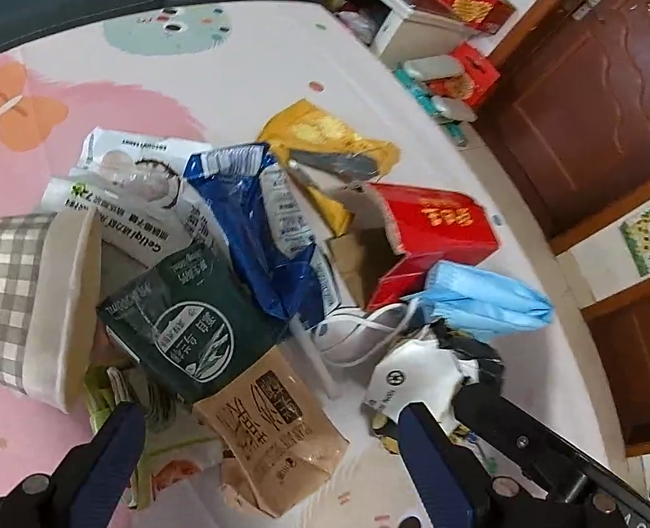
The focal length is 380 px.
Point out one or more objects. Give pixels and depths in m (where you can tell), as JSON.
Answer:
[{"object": "red box", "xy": [436, 236], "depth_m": 0.182}, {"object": "wooden door", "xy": [640, 75]}, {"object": "brown pouch", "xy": [275, 441], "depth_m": 0.131}, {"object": "blue bag", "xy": [262, 236], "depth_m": 0.174}, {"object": "white cabinet", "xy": [417, 26], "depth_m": 1.228}, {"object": "green pouch", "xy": [188, 317], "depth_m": 0.134}]

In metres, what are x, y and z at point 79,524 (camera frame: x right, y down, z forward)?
(-0.050, 0.054, 0.053)

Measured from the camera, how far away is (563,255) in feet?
5.133

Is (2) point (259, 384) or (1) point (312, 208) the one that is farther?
(1) point (312, 208)

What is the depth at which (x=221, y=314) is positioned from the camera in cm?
14.1

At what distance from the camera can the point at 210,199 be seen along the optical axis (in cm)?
16.6

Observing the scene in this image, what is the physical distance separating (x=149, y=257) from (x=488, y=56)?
6.026ft

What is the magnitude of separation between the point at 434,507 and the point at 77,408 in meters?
0.148

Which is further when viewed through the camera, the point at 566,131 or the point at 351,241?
the point at 566,131

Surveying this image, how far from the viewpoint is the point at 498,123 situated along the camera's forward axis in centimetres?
178.1

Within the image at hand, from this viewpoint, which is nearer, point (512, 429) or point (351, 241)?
point (512, 429)

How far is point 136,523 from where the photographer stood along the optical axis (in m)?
0.122

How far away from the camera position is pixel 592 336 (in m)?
1.520

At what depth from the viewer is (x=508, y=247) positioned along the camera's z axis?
0.302 meters

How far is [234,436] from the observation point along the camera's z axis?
0.125 meters

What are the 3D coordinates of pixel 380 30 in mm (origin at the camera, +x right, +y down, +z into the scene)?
(245, -904, 1273)

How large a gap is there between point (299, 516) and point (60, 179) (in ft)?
0.680

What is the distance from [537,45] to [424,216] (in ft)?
6.164
